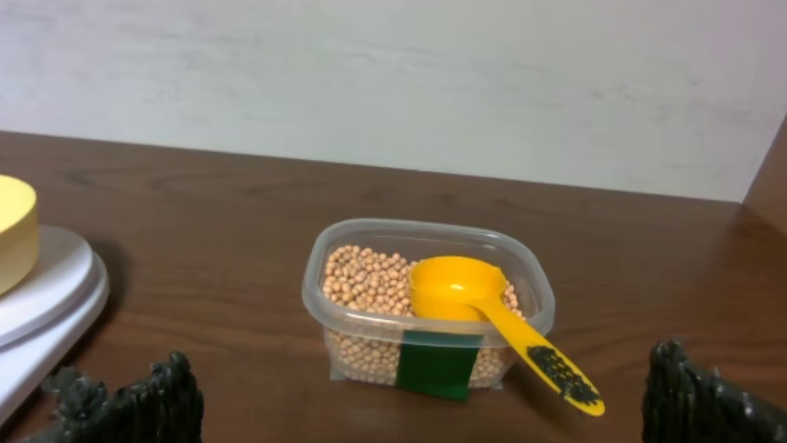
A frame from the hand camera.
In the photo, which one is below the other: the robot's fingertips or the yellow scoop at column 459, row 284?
the robot's fingertips
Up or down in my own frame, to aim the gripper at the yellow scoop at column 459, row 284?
down
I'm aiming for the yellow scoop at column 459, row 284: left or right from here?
right
